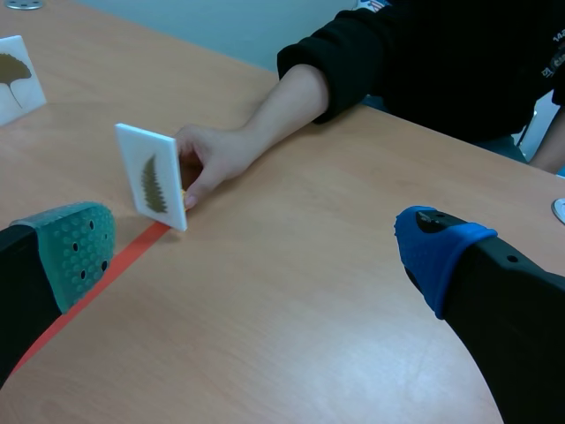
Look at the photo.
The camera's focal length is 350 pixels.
<question>Find the distance between the spot at pixel 222,42 and the camera. Reply in plain English.</question>
<answer>Around 104.8 centimeters.</answer>
<question>For this image, is the spot at pixel 339,359 less than 60 centimeters away from the camera?</question>
<answer>Yes.</answer>
<question>Going by depth from the camera, is the spot at pixel 65,18 the nearer one relative to the spot at pixel 485,399?</question>
<answer>No.</answer>
